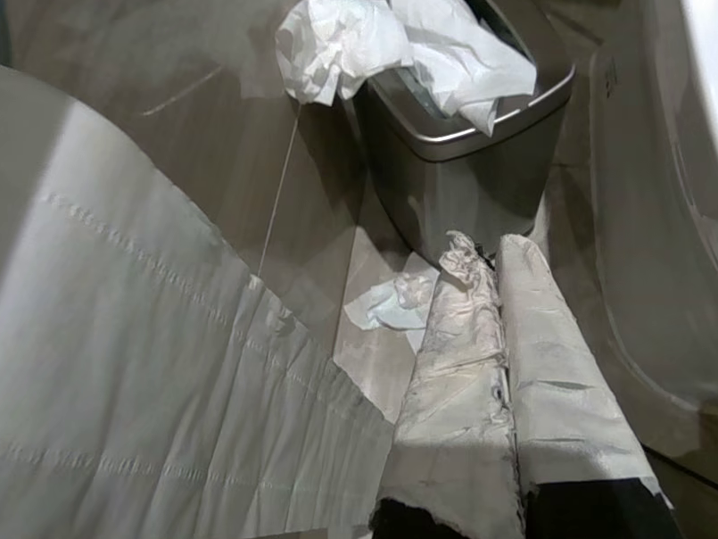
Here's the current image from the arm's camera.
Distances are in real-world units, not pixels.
The estimated distance from the spot at [575, 193] to the spot at [103, 11] is 61.3 cm.
Given the spot at [707, 378] and the spot at [575, 193], the farther one from the lens is the spot at [575, 193].
From the camera's viewpoint, the farther of the spot at [414, 265] and the spot at [511, 91] is the spot at [414, 265].
Judging by eye, the spot at [662, 94] is 40.5 cm from the camera.
The depth at the spot at [337, 353] is 70.5 cm.
The estimated depth of the spot at [103, 11] from the camera is 26.4 cm.
The vector from the spot at [511, 91] to the spot at [337, 353] has a length of 37.4 cm.
